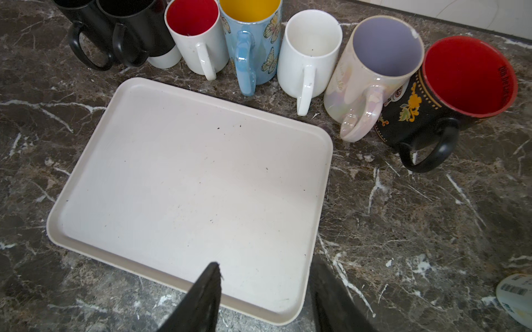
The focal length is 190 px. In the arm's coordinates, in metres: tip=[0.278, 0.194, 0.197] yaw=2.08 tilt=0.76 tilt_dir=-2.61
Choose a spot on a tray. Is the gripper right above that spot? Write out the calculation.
Tray: at (196, 183)
Where the gripper would land: (266, 240)
Gap right in the image ≈ -0.109 m
Gap up in the image ≈ 0.079 m
Image right, in the arm's axes = (cos(yaw), sin(yaw)) = (cos(2.08), sin(2.08)) = (-0.487, 0.873)
Image up, in the arm's axes = (-sin(yaw), cos(yaw)) = (-0.873, -0.487)
Move = gap right × image right + gap up × image up = -0.109 × (-0.487, 0.873) + 0.079 × (-0.873, -0.487) = (-0.016, -0.134) m
Target = tip + move = (0.278, 0.194) + (-0.016, -0.134) = (0.262, 0.060) m
Distance to move = √((-0.016)² + (-0.134)²) = 0.135 m
Lined up (within 0.02 m)? 0.135 ≥ 0.02, so no
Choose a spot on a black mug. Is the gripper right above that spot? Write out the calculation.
Black mug: at (137, 17)
Where the gripper would land: (266, 240)
Gap right in the image ≈ -0.173 m
Gap up in the image ≈ 0.277 m
Image right, in the arm's axes = (cos(yaw), sin(yaw)) = (cos(2.08), sin(2.08)) = (-0.487, 0.873)
Image up, in the arm's axes = (-sin(yaw), cos(yaw)) = (-0.873, -0.487)
Move = gap right × image right + gap up × image up = -0.173 × (-0.487, 0.873) + 0.277 × (-0.873, -0.487) = (-0.158, -0.286) m
Target = tip + move = (0.278, 0.194) + (-0.158, -0.286) = (0.120, -0.092) m
Distance to move = √((-0.158)² + (-0.286)²) = 0.327 m
Lined up (within 0.02 m)? 0.327 ≥ 0.02, so no
